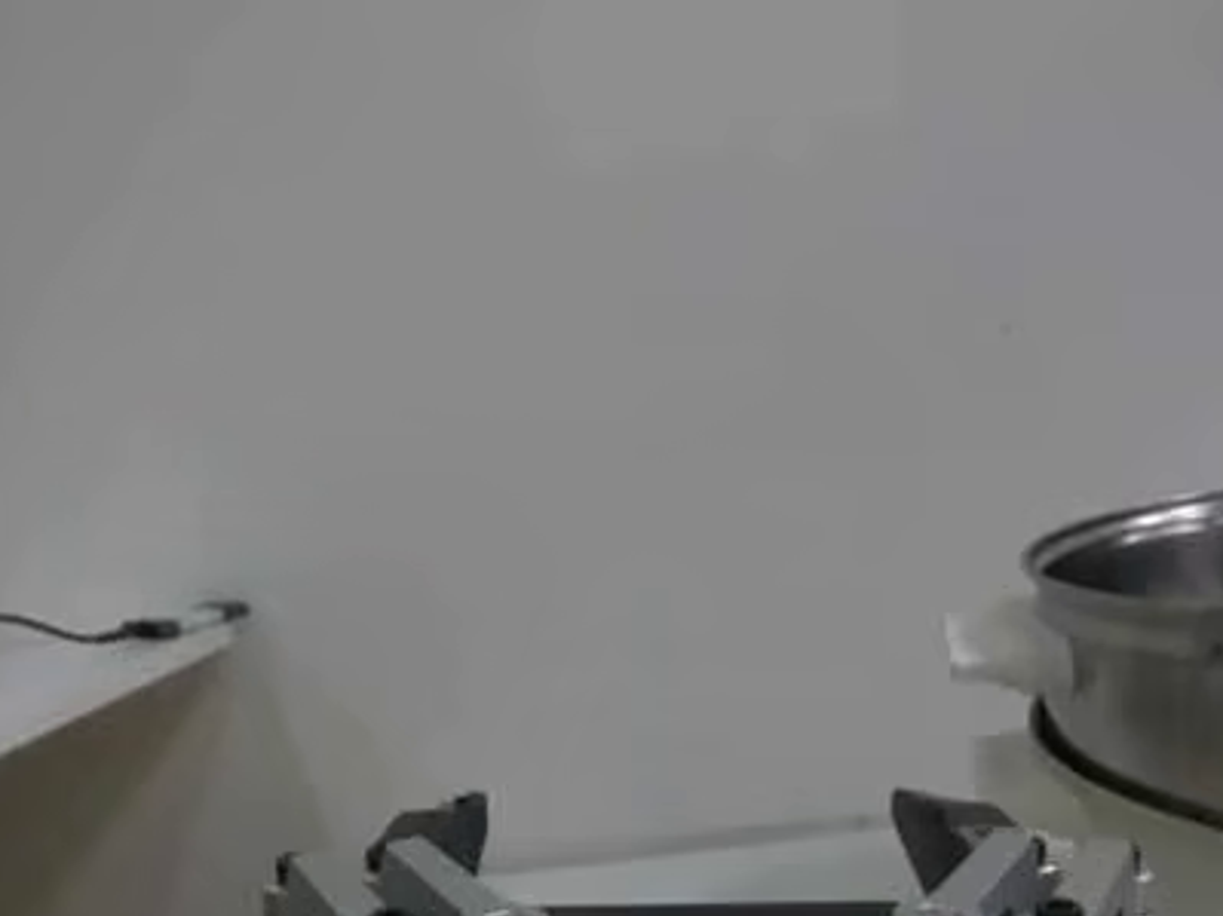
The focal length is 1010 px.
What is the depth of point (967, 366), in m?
0.658
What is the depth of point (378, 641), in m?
0.729
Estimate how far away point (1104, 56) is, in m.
0.622
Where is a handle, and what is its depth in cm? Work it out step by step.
Pixel: (1003, 647)
Opposite edges: (948, 646), (1065, 646)
Span in the image = 1065 − 948 = 117 px
Physical span ≈ 4.5 cm
Depth = focal length × physical span / span in the image = 1010 × 4.5 / 117 = 38.8 cm
